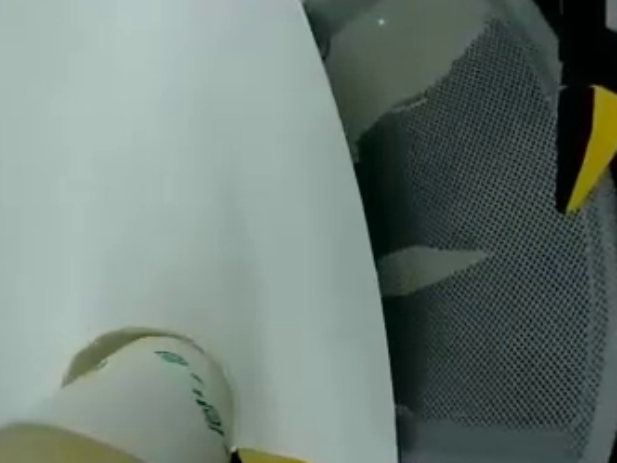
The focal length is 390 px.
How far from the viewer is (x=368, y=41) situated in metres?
0.33

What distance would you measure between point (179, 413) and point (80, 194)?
21.2 centimetres

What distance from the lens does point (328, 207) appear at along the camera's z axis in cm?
29.7

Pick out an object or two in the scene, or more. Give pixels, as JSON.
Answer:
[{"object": "printed cup", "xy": [112, 445]}, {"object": "grey mesh office chair", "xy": [463, 231]}]

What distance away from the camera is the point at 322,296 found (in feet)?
0.92

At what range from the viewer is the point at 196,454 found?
0.237ft

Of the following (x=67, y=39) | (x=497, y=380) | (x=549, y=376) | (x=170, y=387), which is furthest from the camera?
(x=67, y=39)

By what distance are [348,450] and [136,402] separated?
23.3 centimetres

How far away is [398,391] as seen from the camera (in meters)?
0.30

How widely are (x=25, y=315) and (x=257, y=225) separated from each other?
0.572 ft

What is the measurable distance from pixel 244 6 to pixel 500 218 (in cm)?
27.8

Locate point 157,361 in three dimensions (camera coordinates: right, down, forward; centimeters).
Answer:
(-4.4, 3.8, 10.5)

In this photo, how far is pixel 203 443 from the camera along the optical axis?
0.259 ft

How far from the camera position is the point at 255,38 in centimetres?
31.3

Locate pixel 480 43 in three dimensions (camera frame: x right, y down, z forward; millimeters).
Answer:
(140, -145, 262)

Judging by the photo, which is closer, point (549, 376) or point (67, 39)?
point (549, 376)

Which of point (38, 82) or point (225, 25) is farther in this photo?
point (225, 25)

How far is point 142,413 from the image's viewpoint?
0.07 metres
